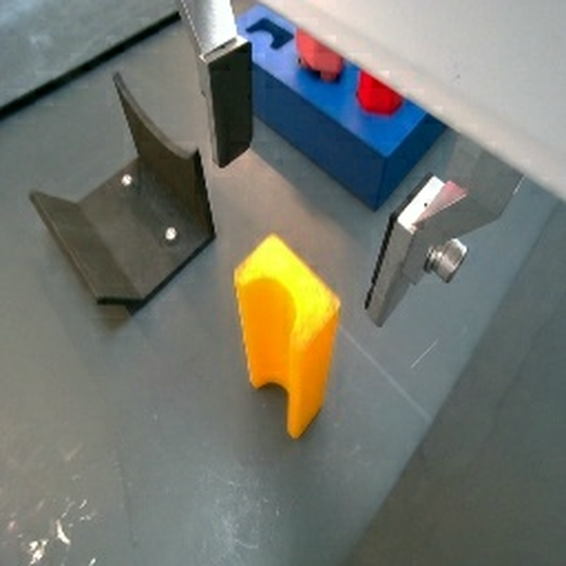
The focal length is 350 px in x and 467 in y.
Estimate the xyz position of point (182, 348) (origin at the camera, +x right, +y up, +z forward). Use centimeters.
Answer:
(-7.3, -3.7, 26.8)

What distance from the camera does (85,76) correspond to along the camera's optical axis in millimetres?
439

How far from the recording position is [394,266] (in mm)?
114

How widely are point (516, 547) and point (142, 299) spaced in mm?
263

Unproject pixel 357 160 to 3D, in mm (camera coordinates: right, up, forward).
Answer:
(73, 84, 311)

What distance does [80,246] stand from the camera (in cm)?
28.0

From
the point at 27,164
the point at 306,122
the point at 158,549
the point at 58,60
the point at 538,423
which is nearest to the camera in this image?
the point at 538,423

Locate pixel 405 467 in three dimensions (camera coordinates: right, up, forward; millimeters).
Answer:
(85, -90, 226)

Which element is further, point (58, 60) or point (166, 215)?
point (58, 60)

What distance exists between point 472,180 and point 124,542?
23.5 centimetres

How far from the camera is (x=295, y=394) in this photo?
189 mm

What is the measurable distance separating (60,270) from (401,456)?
30.0 centimetres

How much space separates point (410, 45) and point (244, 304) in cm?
12.9

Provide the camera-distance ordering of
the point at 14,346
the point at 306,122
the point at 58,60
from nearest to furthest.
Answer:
1. the point at 14,346
2. the point at 306,122
3. the point at 58,60

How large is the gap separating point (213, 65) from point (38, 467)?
0.765ft

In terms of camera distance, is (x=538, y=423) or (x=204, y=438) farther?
(x=204, y=438)

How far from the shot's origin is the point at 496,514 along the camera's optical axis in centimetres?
16.7

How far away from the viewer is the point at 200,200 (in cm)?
28.4

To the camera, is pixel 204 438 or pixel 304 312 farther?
pixel 204 438

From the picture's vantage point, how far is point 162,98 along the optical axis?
1.358 feet

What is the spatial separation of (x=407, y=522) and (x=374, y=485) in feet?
0.10

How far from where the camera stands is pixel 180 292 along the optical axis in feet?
0.95

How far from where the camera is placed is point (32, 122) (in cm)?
39.9
